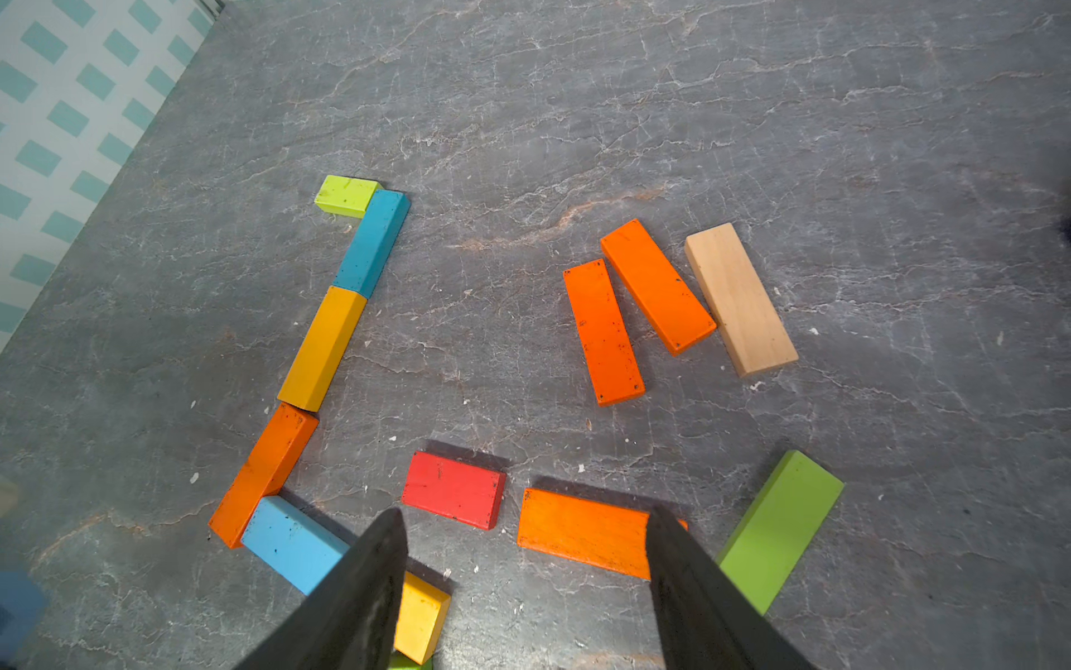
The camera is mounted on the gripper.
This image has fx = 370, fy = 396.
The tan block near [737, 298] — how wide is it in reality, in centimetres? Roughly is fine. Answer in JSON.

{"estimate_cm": 3}

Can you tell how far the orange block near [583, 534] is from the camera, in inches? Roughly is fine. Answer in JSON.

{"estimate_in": 8}

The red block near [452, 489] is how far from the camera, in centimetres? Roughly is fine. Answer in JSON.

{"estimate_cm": 23}

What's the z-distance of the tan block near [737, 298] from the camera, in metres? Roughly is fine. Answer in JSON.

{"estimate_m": 0.23}

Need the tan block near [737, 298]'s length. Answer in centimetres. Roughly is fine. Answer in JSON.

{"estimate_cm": 9}

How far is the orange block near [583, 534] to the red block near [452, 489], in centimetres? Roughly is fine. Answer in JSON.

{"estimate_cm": 8}

